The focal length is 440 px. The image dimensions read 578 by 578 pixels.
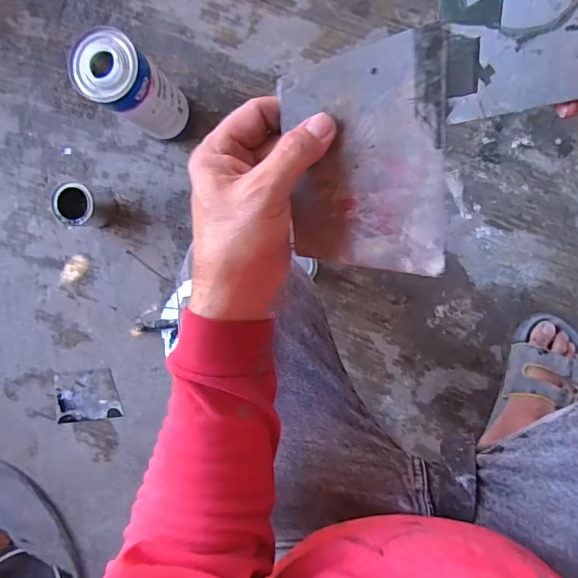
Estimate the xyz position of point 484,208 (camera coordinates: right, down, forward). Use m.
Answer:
(0.302, -0.125, 0.687)

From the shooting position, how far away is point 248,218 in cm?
25.8

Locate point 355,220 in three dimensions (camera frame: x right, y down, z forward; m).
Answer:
(0.044, -0.045, 0.292)

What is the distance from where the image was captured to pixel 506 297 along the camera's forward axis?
698mm

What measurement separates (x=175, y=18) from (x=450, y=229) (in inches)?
21.47

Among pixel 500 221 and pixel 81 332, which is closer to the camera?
pixel 500 221

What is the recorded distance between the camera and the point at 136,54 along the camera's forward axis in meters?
0.521

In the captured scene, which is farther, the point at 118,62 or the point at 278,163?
the point at 118,62

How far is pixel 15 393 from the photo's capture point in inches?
31.16

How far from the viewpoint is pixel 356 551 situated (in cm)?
33.7

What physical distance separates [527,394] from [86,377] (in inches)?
28.27

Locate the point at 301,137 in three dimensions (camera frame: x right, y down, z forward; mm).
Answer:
(7, -90, 264)

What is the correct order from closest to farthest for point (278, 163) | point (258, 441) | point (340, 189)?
point (278, 163), point (340, 189), point (258, 441)

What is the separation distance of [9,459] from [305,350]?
2.234 ft

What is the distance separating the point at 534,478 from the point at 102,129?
750mm

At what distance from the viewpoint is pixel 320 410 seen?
44.4 cm

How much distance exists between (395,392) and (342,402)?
1.012ft

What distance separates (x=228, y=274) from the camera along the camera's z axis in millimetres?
274

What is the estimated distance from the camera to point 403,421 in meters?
0.736

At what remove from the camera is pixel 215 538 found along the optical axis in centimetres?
31.9

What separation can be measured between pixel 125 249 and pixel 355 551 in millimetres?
577

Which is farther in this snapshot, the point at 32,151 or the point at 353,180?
the point at 32,151

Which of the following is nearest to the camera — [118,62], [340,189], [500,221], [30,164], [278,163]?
[278,163]
